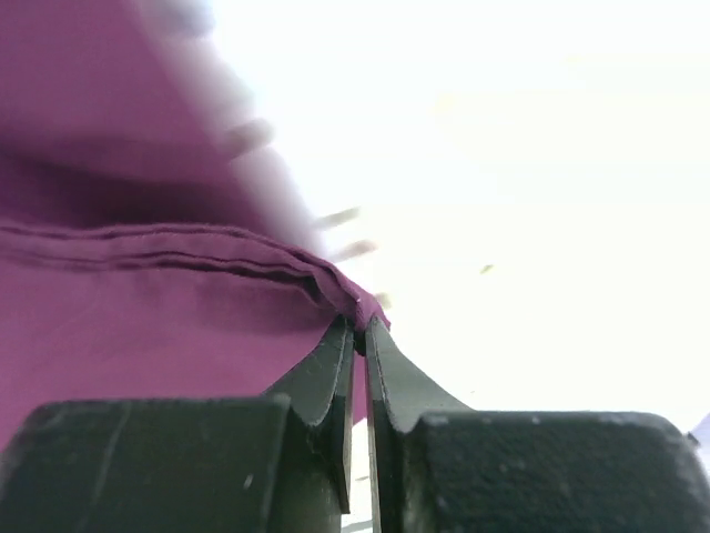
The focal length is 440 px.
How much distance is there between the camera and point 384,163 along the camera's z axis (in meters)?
0.179

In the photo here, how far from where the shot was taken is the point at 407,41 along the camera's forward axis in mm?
152

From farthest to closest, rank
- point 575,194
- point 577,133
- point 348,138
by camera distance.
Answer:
point 575,194 > point 577,133 > point 348,138

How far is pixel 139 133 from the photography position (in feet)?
0.447

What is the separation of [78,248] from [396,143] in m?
0.121

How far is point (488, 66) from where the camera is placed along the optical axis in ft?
0.547

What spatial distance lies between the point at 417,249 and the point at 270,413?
18.4cm

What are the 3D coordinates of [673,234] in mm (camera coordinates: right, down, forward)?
(193, -24, 268)

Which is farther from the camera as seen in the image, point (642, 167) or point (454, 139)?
point (642, 167)

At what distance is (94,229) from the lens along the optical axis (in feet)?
0.472

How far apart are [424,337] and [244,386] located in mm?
107

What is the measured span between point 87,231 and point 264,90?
0.247 feet

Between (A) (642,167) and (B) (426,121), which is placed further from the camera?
(A) (642,167)

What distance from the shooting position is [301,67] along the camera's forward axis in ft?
0.481

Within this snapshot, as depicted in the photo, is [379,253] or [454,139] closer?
[454,139]

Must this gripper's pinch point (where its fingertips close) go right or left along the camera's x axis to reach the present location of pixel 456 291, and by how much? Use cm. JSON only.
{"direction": "right", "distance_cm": 5.2}

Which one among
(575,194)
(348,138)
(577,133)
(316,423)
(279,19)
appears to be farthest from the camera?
(575,194)

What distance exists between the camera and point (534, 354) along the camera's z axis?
307 mm

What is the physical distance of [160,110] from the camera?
135 mm

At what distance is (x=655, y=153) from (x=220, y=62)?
8.36 inches

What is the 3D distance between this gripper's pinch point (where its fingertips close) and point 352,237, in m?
0.059

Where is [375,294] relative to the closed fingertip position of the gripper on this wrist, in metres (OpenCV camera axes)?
(0.007, -0.007, 0.074)

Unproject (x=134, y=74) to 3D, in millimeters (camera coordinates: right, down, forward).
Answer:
(-67, -58, 127)

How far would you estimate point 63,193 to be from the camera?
138 millimetres

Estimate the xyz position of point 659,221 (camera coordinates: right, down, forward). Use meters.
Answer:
(0.176, -0.031, 0.256)

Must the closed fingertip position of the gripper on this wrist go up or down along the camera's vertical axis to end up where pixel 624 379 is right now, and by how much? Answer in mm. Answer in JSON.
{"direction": "down", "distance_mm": 74}

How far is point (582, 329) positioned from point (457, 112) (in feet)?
0.664
